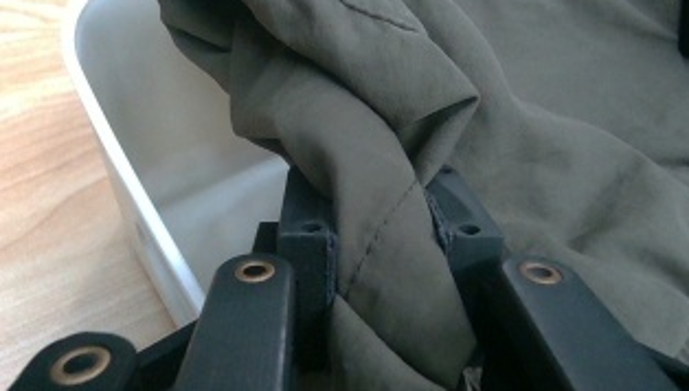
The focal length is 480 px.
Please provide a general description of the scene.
A black two-fingered gripper is positioned around a fold of dark olive-grey fabric. The fabric extends across the right side of the view and partly covers a pale, metallic-looking container. The container rests on a light wooden-looking surface.

If you measured straight from point (257, 343) to the point near (156, 139) with a ruler, what would you get?
0.145 m

Checking: how far is point (611, 104) from point (551, 187)?
0.067 m

Compute the norm of the vector from point (409, 198) to point (102, 203).
0.152 m

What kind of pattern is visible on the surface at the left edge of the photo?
The surface shows a light brown wood-grain pattern.

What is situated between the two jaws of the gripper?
A fold of dark greenish-grey fabric.

